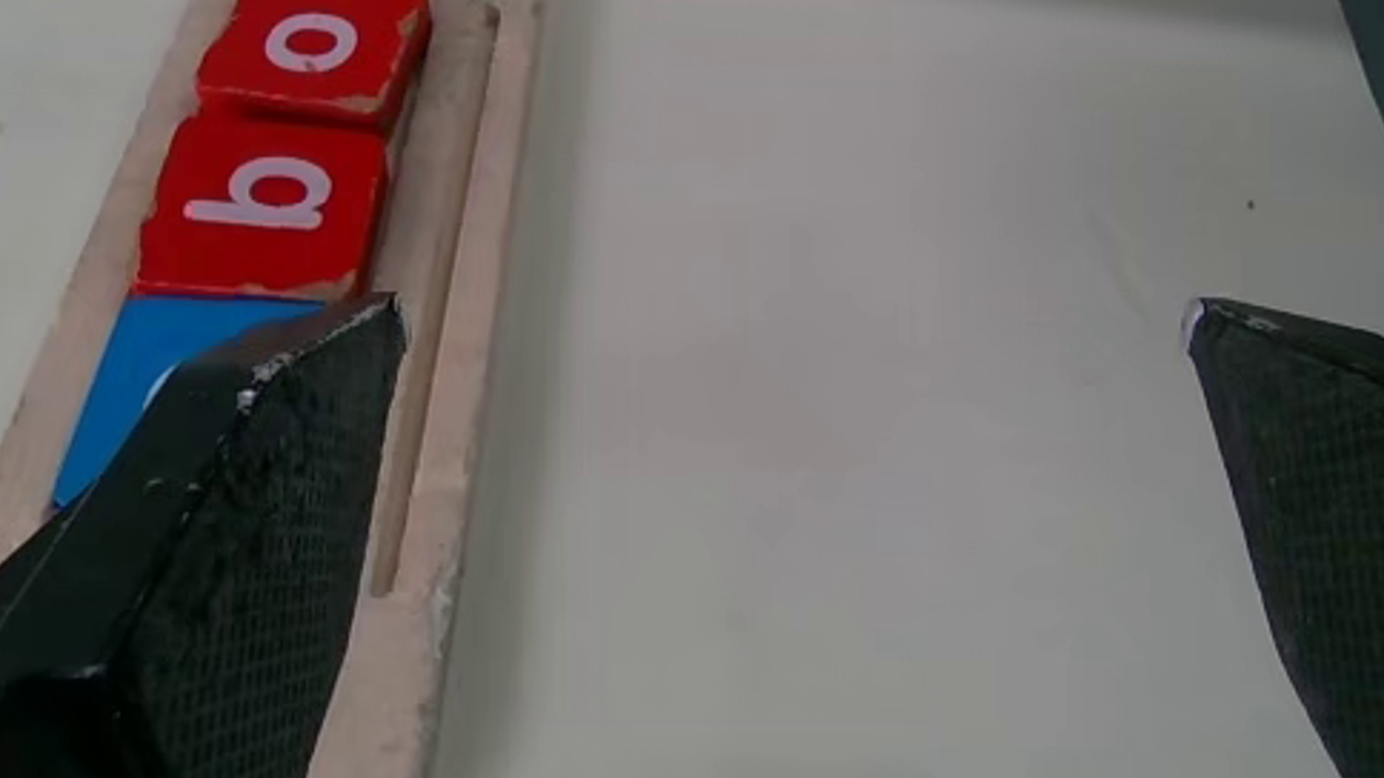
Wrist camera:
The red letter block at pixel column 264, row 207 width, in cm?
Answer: approx. 3.1cm
